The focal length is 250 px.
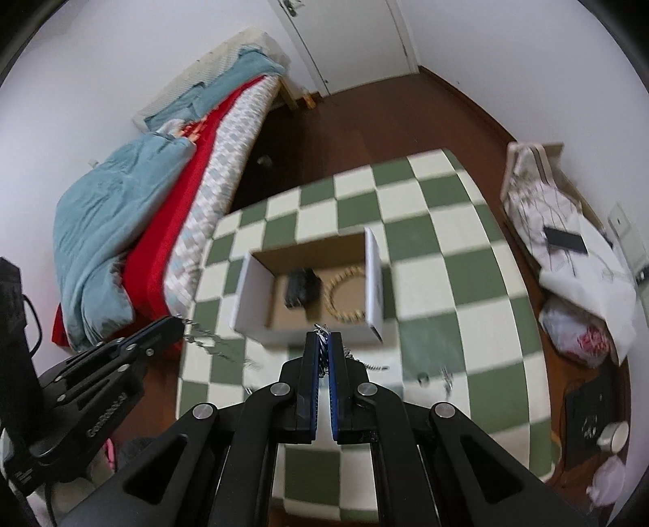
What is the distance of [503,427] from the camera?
0.613 feet

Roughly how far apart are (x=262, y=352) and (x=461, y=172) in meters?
0.455

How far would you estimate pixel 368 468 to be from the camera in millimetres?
226

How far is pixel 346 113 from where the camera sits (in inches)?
60.59

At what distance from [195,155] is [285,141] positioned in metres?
0.981

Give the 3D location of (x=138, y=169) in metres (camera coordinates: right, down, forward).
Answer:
(-0.734, -0.423, 0.730)

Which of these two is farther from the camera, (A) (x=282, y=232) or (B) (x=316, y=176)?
(B) (x=316, y=176)

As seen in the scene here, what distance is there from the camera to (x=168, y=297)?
0.504 meters

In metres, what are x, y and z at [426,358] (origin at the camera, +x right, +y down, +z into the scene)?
(0.122, 0.098, 0.268)

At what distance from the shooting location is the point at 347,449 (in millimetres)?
247

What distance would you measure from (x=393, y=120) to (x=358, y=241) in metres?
1.395

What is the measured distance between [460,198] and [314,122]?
5.469 feet

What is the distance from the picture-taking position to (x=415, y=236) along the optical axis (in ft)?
1.153

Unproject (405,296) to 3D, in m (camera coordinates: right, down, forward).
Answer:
(0.108, 0.027, 0.315)

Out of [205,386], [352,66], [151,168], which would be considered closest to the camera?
[205,386]

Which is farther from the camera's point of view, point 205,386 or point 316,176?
point 316,176

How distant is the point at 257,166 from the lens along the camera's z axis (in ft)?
5.216

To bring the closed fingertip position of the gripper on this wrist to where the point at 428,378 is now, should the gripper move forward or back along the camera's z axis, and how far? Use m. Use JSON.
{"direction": "forward", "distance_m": 0.126}

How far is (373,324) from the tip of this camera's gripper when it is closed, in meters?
0.127

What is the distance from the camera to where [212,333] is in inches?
16.33

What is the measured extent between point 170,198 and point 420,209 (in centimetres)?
76.0

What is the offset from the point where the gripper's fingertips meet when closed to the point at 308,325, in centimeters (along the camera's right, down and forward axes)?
(-2.2, 3.4, 22.0)

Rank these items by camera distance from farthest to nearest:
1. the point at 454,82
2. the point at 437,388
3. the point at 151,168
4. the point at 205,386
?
1. the point at 454,82
2. the point at 151,168
3. the point at 205,386
4. the point at 437,388

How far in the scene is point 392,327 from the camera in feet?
0.994

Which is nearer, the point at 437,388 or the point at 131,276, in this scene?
the point at 437,388

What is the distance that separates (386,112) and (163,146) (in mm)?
1356

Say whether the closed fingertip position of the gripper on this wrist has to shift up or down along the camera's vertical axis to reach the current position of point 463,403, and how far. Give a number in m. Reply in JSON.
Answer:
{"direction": "down", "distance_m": 0.108}
